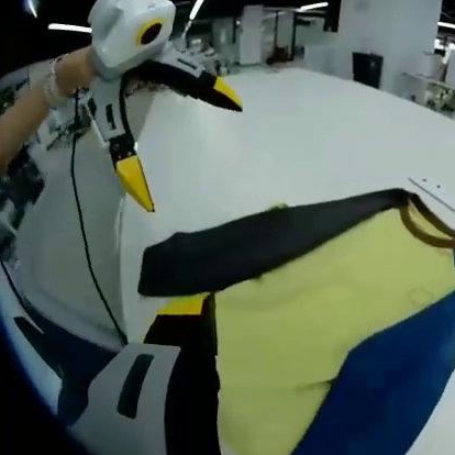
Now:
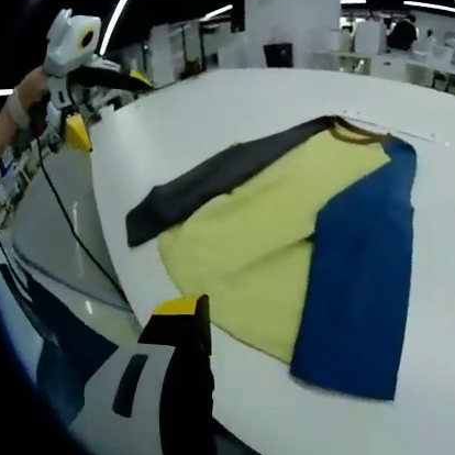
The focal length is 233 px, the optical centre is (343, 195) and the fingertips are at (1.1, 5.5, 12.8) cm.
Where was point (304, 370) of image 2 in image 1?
out of view
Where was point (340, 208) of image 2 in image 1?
[376, 352]
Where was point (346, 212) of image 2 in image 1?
[381, 361]
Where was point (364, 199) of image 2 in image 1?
[406, 349]
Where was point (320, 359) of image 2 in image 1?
out of view
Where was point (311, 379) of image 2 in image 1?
out of view
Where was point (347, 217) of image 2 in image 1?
[380, 367]
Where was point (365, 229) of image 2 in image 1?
[394, 386]
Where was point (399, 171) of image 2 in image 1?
out of view
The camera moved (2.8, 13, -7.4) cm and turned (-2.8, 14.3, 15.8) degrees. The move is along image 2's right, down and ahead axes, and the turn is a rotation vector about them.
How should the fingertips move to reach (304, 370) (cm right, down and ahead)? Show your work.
Same point in image 1: out of view, so can't triangulate
Depth ≈ 14.4 cm
Right of the camera ≈ -3.0 cm
Down from the camera ≈ 13.8 cm
From the fingertips = (right, down, depth) - fingertips = (-3.0, 13.8, 14.4) - (1.1, 5.5, 12.8) = (-4.1, 8.3, 1.6) cm
If I closed now, would that point be between the fingertips? no
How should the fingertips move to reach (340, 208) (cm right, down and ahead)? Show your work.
Same point in image 1: (376, 352)
Lens distortion: too large to triangulate
Depth ≈ 28.4 cm
Right of the camera = (x - centre x) · depth / focal length = (340 - 343) · 28.4 / 233 = -0.4 cm
Down from the camera = (y - centre y) · depth / focal length = (208 - 195) · 28.4 / 233 = 1.6 cm
From the fingertips = (right, down, depth) - fingertips = (-0.4, 1.6, 28.4) - (1.1, 5.5, 12.8) = (-1.5, -3.9, 15.6) cm
If I closed now, would that point be between the fingertips? no
